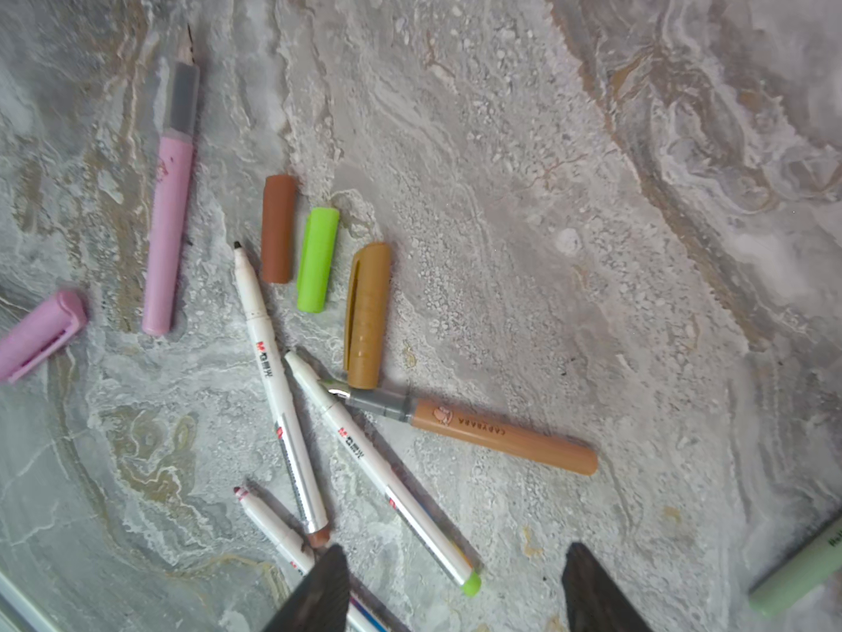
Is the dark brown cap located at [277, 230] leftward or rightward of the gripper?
Left.
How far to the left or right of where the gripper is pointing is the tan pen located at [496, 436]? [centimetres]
Right: 1.8 centimetres.
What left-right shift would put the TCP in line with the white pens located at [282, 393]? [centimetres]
Left: 7.6 centimetres.
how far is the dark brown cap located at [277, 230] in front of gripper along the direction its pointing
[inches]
4.2 inches.
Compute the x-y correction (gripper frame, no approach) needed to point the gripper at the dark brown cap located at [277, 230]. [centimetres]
Left: 7.5 centimetres; up: 5.2 centimetres.
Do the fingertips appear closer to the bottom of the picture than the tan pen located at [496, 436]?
Yes.
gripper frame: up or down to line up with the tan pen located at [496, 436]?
Down.
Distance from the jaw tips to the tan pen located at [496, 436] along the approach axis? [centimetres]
7.1 centimetres.
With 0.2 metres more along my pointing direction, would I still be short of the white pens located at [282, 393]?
No.
